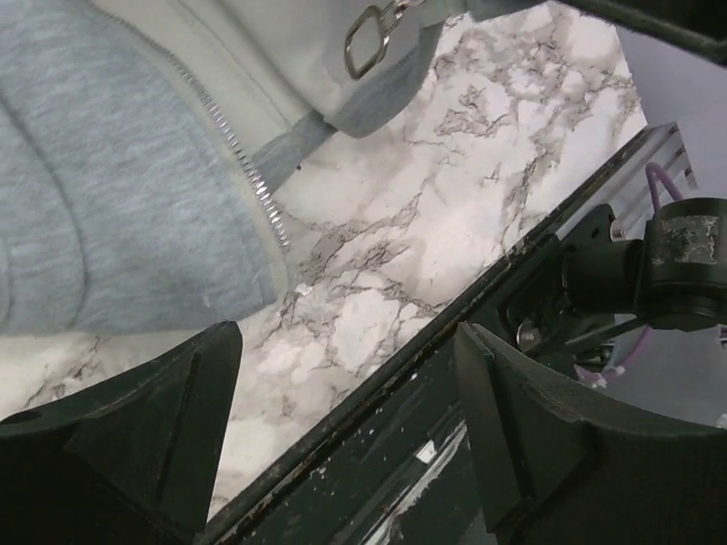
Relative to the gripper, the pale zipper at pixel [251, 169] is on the left.
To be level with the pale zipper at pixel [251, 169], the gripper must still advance 5 centimeters.
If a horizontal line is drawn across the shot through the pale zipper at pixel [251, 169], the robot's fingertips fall below it.
